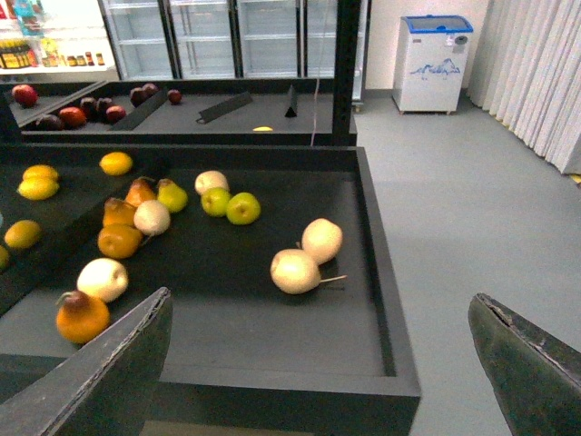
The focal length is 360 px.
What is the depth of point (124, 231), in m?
0.759
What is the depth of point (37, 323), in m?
0.609
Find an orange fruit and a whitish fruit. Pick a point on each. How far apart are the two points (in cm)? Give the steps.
Orange fruit: at (83, 316), depth ≈ 54.4 cm
Whitish fruit: at (103, 279), depth ≈ 63.0 cm
Gap across the image ≈ 4.5 cm
Depth gap = 63.0 - 54.4 = 8.6 cm
Total distance = √(gap across the image² + depth gap²) = √(4.5² + 8.6²) = 9.7 cm
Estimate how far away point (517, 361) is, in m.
0.081
